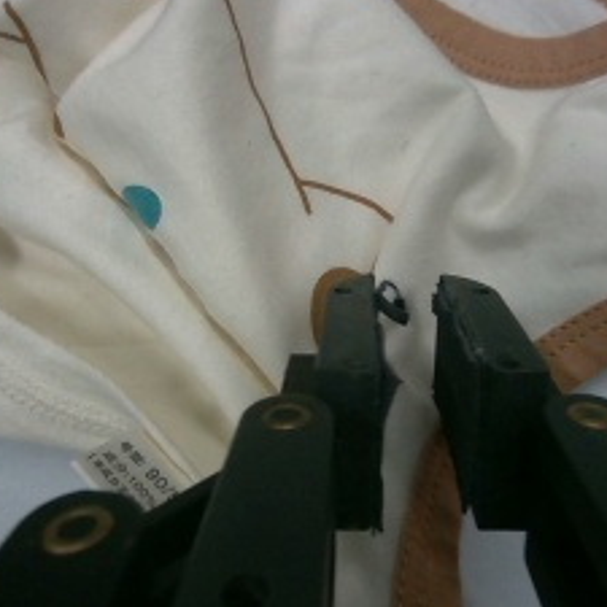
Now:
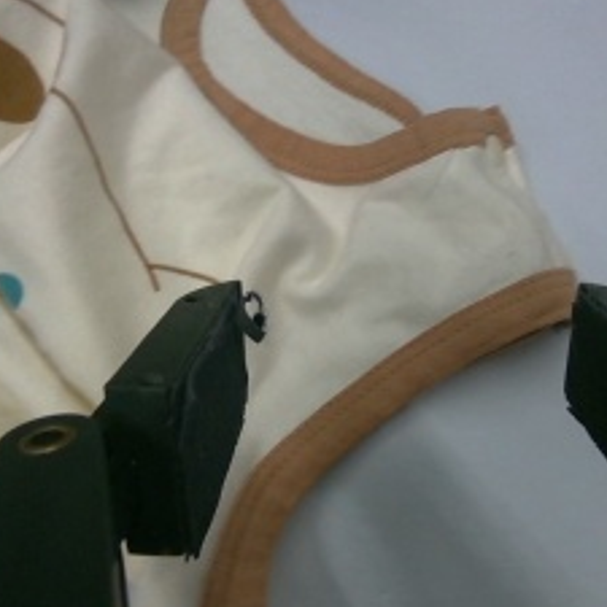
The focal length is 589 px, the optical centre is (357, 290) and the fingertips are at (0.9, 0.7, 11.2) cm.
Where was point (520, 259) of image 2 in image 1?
out of view
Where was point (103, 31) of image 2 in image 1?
out of view
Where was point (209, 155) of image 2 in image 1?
[373, 43]
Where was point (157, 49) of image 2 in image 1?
out of view
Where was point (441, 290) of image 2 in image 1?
out of view
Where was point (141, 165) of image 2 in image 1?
[289, 54]
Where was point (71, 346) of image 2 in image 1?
[220, 280]
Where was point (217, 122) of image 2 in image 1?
[382, 1]
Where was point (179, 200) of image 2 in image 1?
[334, 101]
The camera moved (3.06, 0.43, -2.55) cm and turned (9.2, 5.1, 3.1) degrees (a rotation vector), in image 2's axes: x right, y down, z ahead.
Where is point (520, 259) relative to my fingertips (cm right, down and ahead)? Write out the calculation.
Match in image 1: out of view, so can't triangulate
Depth ≈ 16.4 cm
Right of the camera = (x − centre x) × depth / focal length = (520 − 357) × 16.4 / 589 = 4.5 cm
Down from the camera = (y − centre y) × depth / focal length = (259 − 290) × 16.4 / 589 = -0.9 cm
Offset = (right, down, depth) − fingertips = (4.5, -0.9, 16.4) − (0.9, 0.7, 11.2) = (3.6, -1.6, 5.2) cm
Would closing now pinch that exact spot? no
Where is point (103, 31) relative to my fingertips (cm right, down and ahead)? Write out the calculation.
Match in image 1: out of view, so can't triangulate
Depth ≈ 15.9 cm
Right of the camera = (x − centre x) × depth / focal length = (103 − 357) × 15.9 / 589 = -6.9 cm
Down from the camera = (y − centre y) × depth / focal length = (31 − 290) × 15.9 / 589 = -7.0 cm
Offset = (right, down, depth) − fingertips = (-6.9, -7.0, 15.9) − (0.9, 0.7, 11.2) = (-7.8, -7.7, 4.7) cm
Would closing now pinch that exact spot? no
